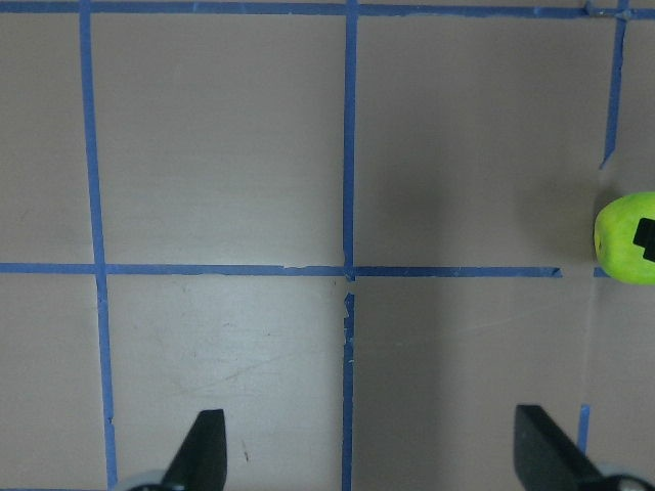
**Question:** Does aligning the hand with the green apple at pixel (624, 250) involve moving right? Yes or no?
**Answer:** Yes

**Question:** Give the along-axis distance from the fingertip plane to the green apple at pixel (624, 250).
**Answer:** Approximately 24.6 cm

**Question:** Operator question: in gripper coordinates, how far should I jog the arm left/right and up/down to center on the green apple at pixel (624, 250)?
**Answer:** Right: 23.4 cm; up: 2.8 cm

